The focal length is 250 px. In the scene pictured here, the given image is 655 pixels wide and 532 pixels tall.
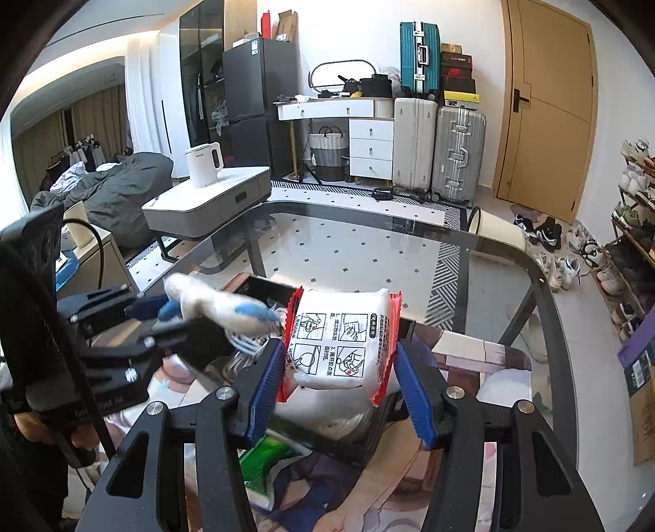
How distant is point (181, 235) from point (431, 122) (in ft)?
5.431

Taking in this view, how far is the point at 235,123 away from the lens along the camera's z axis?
1.894 meters

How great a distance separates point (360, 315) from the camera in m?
0.117

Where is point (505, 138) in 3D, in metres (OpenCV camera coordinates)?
(1.393, -1.222, 1.503)

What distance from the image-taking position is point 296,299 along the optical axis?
13.4cm

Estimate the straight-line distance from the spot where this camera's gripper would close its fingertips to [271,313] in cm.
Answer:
4.6

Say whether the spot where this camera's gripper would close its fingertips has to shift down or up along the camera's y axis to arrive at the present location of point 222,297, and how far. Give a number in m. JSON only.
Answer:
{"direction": "up", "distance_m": 0.028}

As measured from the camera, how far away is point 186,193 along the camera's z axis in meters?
1.070

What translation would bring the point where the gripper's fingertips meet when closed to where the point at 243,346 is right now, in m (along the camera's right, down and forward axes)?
(-0.090, 0.022, 0.087)

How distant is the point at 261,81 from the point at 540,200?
8.749ft

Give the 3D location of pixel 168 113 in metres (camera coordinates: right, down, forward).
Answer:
(-2.172, -2.142, 2.054)

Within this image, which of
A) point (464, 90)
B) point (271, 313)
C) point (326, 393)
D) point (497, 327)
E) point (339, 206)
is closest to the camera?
point (271, 313)

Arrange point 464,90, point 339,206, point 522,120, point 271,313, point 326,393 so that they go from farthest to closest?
point 522,120, point 464,90, point 339,206, point 326,393, point 271,313

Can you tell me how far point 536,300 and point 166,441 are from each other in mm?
470

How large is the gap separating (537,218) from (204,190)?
7.932 feet

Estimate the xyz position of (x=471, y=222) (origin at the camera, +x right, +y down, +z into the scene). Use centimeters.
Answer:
(71.0, -33.1, 119.5)

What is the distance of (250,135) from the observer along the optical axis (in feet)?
6.305

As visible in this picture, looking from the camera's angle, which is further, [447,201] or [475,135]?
[447,201]

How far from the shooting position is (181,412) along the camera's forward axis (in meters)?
0.066

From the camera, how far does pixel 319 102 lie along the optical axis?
1.564 metres

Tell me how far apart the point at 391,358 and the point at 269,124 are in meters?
2.296

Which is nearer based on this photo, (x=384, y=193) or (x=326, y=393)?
(x=326, y=393)

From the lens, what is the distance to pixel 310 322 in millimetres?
121

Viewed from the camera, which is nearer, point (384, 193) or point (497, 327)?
point (497, 327)

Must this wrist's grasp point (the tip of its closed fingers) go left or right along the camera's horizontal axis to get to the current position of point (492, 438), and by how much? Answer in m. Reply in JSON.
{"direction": "right", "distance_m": 0.050}

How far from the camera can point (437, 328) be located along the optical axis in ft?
0.953

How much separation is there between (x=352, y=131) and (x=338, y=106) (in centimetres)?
23.0
